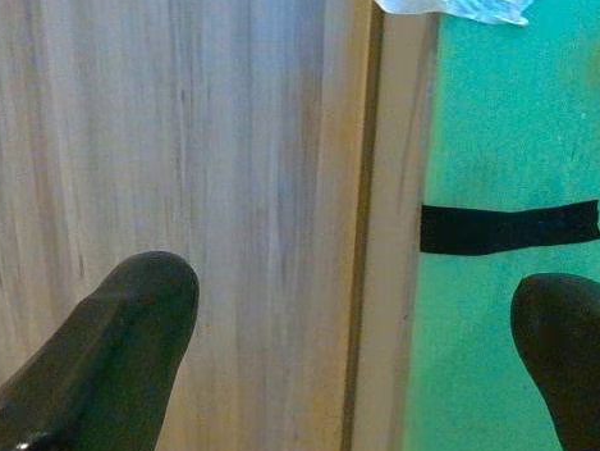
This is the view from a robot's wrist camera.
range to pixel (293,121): 15.1 in.
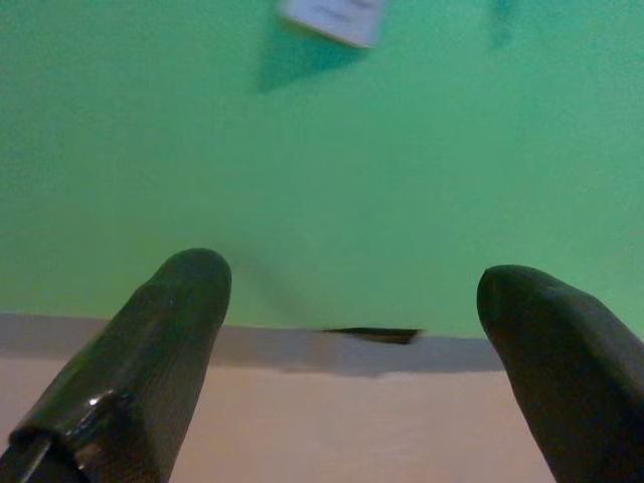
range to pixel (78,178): 8.5 in.
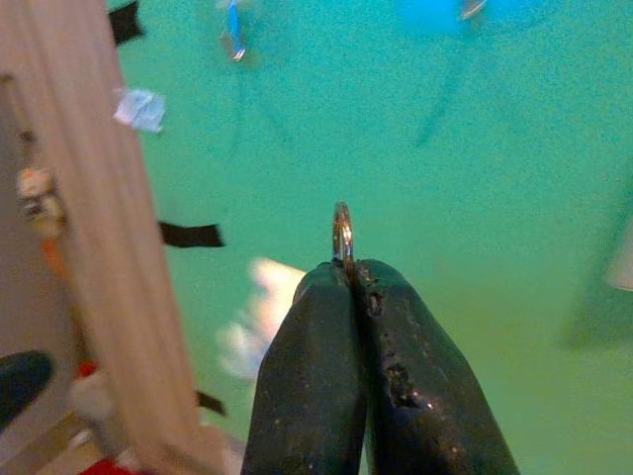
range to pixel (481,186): 6.9 in.
